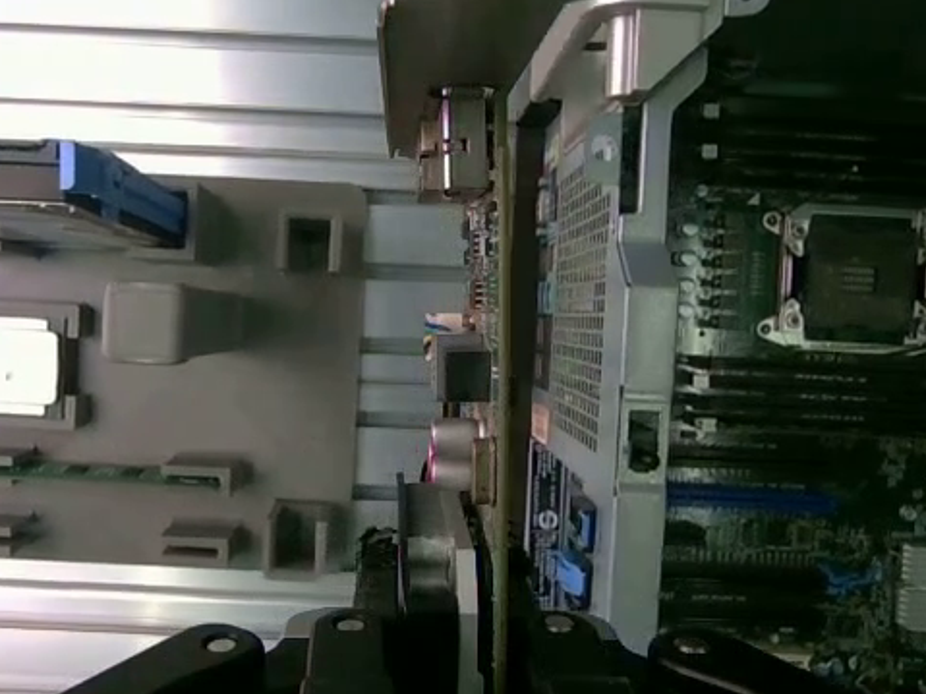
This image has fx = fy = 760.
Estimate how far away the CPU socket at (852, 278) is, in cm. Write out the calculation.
Physical size ~ 7.4 cm
Opposite edges: (849, 350), (855, 207)
Apparent size = sqrt((855 - 849)**2 + (350 - 207)**2) = 143 px
Distance from the camera = focal length * physical size / apparent size = 760 * 7.4 / 143 = 39.3 cm
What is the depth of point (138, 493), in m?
0.402
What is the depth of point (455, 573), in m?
0.119
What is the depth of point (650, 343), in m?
0.240
